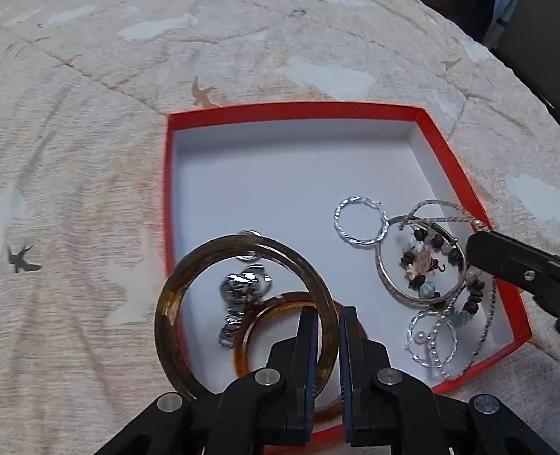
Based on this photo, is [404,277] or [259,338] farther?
[404,277]

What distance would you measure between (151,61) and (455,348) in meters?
0.39

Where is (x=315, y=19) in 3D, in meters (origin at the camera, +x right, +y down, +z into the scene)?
(0.043, -0.320, 0.405)

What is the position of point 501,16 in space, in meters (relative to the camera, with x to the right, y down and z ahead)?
(1.153, -1.198, 1.104)

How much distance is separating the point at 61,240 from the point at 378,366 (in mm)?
204

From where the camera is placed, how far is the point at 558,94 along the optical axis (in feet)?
2.05

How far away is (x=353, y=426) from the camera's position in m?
0.06

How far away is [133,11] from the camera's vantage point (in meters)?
0.39

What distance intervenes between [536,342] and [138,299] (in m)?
0.28

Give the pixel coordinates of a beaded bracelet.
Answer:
(420,265)

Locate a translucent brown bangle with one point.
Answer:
(168, 296)

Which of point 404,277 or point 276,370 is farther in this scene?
point 404,277

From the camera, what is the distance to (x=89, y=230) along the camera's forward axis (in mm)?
183

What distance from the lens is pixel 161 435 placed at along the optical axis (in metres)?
0.06

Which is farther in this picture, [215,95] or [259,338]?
[215,95]

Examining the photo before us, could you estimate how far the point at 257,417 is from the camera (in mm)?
66

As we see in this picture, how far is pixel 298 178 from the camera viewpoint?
8.88 inches

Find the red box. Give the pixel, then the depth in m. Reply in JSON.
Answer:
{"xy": [448, 153], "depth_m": 0.215}

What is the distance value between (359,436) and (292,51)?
14.50 inches

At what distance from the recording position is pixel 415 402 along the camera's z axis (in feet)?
0.20
